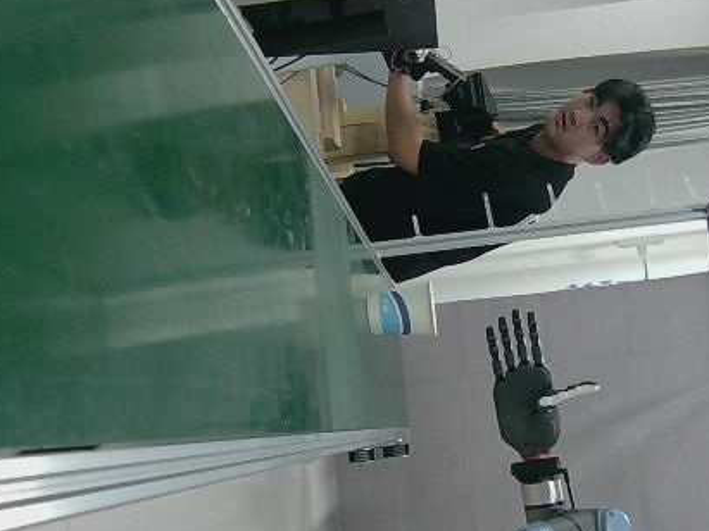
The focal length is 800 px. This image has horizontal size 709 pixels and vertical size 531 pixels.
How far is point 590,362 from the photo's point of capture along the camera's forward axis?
1726mm

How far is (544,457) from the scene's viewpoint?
1.30 m

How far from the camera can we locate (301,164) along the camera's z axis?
0.70 meters

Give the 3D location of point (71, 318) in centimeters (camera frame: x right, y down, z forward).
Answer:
(-8.5, 1.6, 24.9)

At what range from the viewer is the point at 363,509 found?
174.8cm

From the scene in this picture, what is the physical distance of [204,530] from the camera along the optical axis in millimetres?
915

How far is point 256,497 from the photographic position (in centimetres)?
112.9

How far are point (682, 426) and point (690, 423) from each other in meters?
0.02

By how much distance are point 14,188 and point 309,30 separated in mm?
1118

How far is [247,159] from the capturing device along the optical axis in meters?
0.50

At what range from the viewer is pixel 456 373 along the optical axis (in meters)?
1.76

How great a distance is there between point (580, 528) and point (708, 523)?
64.0 cm

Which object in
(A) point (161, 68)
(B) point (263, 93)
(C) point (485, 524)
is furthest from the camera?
(C) point (485, 524)

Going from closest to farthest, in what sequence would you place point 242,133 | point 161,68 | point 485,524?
point 161,68
point 242,133
point 485,524

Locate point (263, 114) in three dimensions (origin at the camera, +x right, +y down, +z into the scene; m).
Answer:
(-0.063, -0.105, 0.573)

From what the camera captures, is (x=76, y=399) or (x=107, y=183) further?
(x=107, y=183)

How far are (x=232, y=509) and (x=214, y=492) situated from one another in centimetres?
6.9

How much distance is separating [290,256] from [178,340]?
0.26 meters

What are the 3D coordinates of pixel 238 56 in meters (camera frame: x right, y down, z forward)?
(-0.071, -0.129, 0.512)

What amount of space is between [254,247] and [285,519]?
90.0 cm

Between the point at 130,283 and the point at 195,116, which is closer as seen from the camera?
the point at 130,283

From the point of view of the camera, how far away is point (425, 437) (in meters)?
1.75
